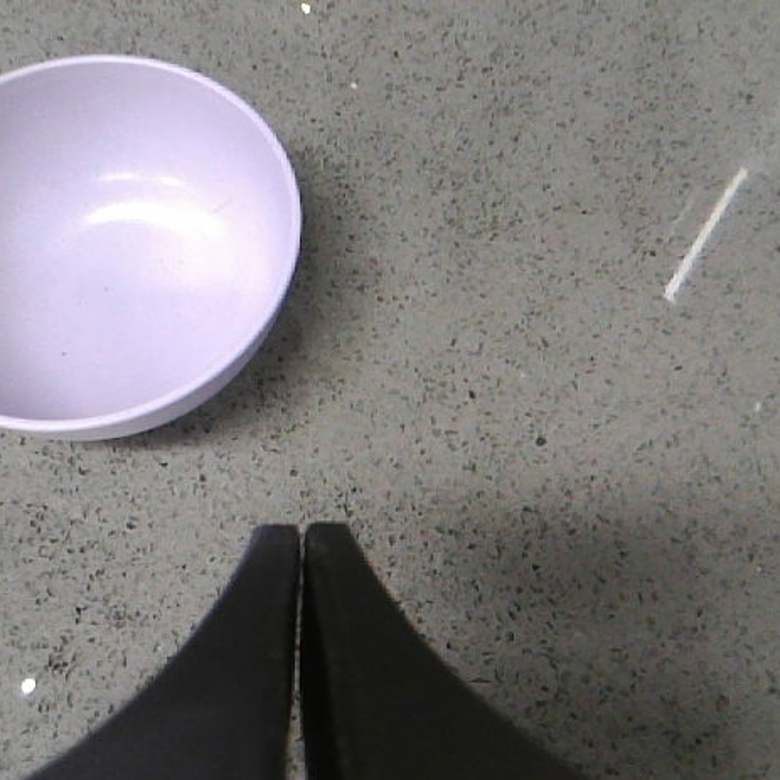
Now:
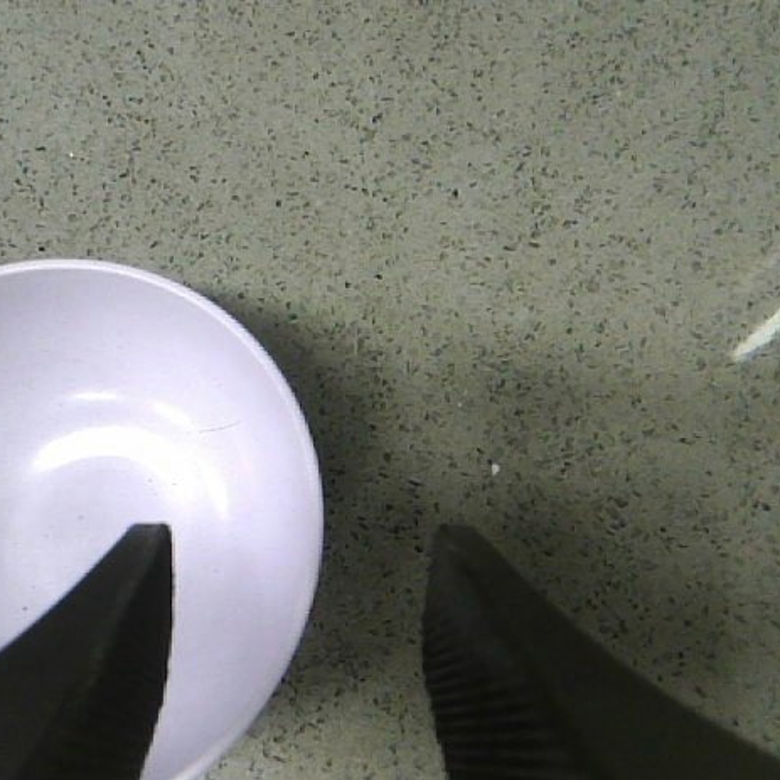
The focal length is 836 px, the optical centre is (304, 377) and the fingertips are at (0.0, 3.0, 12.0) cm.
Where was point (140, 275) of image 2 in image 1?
[178, 65]
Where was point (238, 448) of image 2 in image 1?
[242, 226]
